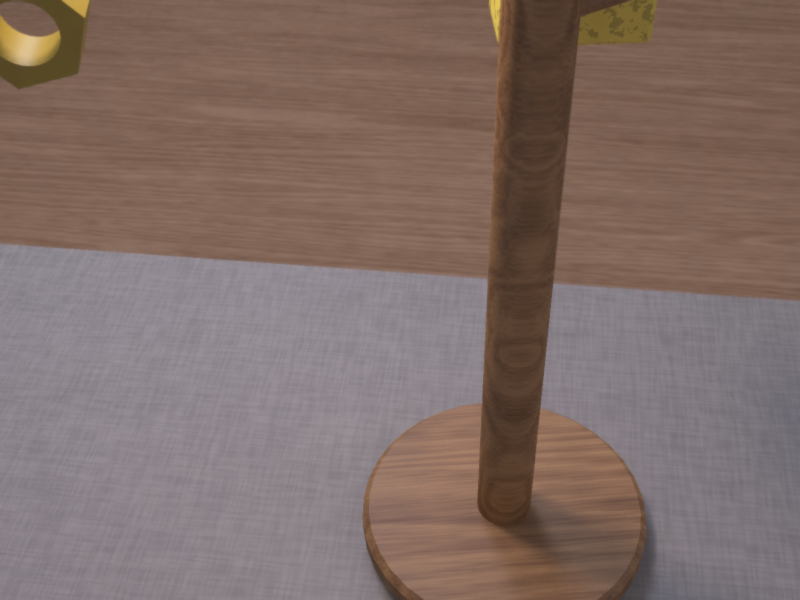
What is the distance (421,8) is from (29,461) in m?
2.149

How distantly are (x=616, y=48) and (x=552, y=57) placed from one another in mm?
2154

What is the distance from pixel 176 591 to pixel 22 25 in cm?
230.5

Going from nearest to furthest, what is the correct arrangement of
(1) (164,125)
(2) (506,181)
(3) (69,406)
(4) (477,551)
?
1. (2) (506,181)
2. (4) (477,551)
3. (3) (69,406)
4. (1) (164,125)

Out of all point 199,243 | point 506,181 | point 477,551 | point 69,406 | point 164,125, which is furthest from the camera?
point 164,125

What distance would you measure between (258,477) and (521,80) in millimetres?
272

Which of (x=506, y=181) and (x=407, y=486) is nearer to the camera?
(x=506, y=181)

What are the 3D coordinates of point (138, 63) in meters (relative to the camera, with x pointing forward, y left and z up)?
(2.376, 0.575, 0.520)

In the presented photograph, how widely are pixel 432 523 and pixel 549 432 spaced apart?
7.9 cm

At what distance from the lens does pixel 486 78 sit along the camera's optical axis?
7.552 feet

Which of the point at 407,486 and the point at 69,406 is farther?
the point at 69,406

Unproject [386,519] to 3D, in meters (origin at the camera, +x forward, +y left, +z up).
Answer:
(0.495, 0.006, -0.101)

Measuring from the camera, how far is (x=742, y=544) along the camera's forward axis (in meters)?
0.498

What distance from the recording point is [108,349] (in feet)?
1.966

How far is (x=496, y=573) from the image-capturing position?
47.3 cm

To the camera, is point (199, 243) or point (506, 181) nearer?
point (506, 181)

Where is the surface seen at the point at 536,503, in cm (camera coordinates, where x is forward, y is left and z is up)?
(50.0, -6.3, -9.4)

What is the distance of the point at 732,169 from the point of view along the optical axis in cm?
204.5

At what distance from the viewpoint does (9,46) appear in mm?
316

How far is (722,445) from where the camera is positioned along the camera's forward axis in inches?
21.29

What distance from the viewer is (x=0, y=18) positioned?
1.046 ft

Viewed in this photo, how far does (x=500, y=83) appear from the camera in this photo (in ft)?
1.129

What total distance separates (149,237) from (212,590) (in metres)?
1.508
